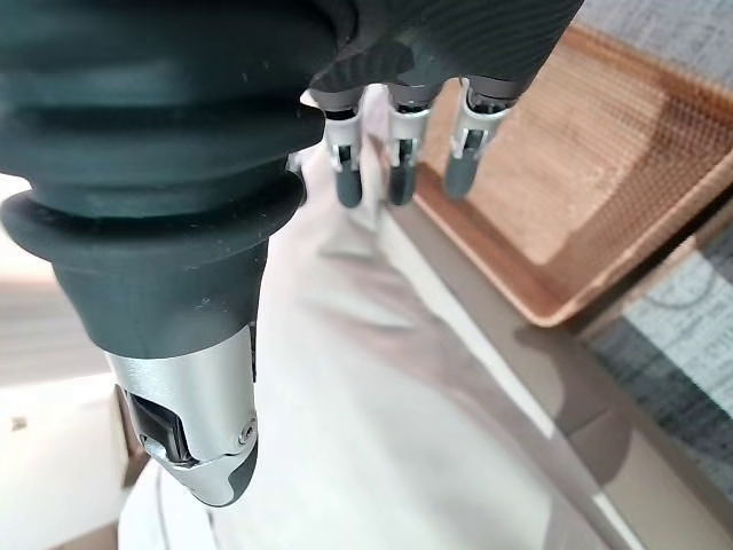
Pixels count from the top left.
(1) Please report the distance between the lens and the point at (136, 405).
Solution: 62 millimetres.
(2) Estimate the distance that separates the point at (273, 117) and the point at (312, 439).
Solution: 456 millimetres.
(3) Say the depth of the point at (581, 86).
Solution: 534 millimetres.
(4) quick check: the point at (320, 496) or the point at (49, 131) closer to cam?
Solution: The point at (49, 131).
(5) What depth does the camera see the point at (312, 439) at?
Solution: 458 millimetres.
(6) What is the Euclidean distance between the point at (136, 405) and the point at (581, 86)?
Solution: 681 millimetres.
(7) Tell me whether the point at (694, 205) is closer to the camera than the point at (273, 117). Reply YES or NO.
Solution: NO.
